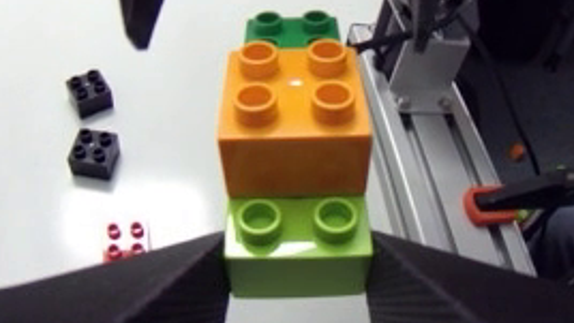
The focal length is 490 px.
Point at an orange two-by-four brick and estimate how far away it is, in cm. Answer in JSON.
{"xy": [296, 140], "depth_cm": 10.4}
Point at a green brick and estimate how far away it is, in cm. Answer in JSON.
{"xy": [300, 247], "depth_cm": 10.5}
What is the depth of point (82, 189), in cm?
33.0
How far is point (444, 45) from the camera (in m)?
0.365
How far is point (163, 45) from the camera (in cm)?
45.3
